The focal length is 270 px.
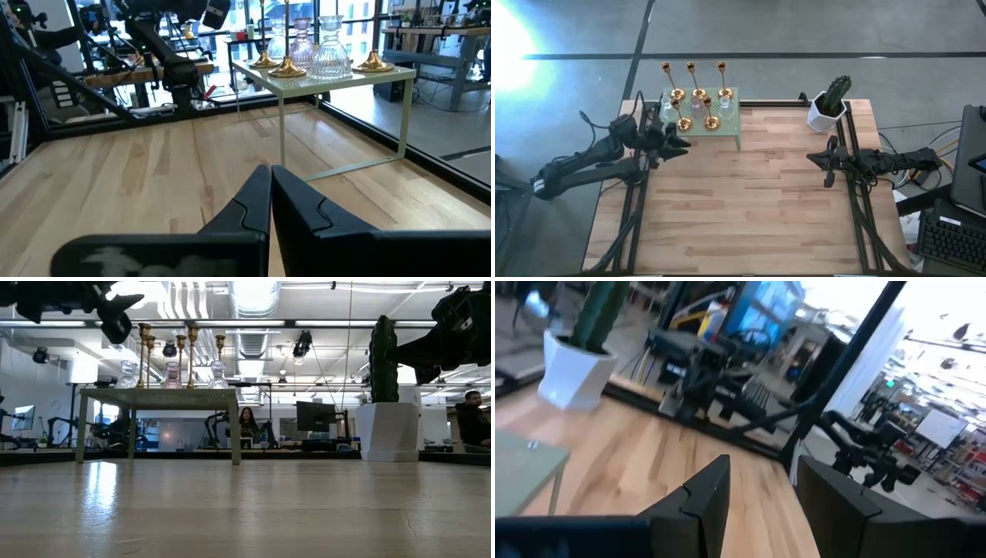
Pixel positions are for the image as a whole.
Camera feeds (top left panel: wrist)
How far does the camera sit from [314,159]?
0.491 meters

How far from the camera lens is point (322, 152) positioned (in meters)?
0.512

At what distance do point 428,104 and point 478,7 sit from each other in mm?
1036

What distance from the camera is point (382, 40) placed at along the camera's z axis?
3.599 m

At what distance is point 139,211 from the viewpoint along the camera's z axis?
1.290 ft

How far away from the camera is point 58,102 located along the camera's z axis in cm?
163.7

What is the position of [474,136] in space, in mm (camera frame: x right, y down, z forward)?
(1982, -17, 2265)

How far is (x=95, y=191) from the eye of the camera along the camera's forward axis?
452 mm

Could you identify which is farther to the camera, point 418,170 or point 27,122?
point 27,122

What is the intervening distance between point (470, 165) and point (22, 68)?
248.1 centimetres

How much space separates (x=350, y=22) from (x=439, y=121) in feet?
5.573

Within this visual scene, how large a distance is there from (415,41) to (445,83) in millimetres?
614

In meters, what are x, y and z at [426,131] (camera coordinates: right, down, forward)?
(1.675, -0.064, 2.432)

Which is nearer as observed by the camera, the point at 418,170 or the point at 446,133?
the point at 418,170

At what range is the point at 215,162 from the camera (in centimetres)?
51.2

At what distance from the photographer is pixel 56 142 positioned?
676 millimetres

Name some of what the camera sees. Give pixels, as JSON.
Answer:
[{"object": "glass holders", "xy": [329, 51]}]
